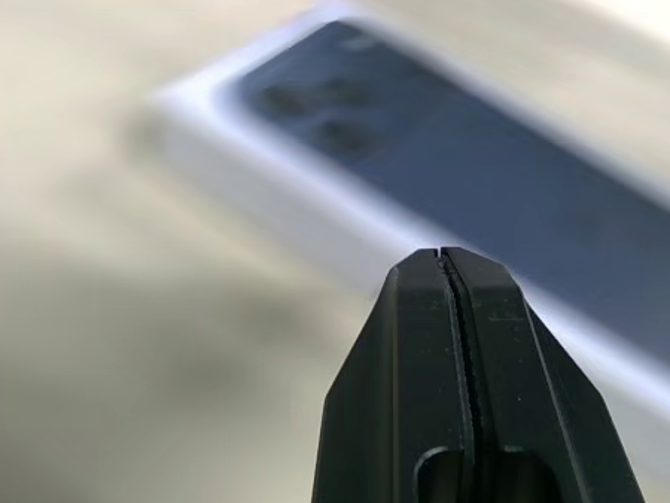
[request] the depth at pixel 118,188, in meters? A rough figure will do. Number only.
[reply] 0.16
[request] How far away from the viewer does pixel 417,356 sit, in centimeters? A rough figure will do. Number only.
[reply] 7
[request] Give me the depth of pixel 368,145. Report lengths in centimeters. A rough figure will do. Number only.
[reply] 16
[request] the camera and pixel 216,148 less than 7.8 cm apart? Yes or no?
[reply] No
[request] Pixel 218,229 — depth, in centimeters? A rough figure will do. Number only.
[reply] 16
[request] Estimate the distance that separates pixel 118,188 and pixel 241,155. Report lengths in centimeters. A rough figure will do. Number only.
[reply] 4
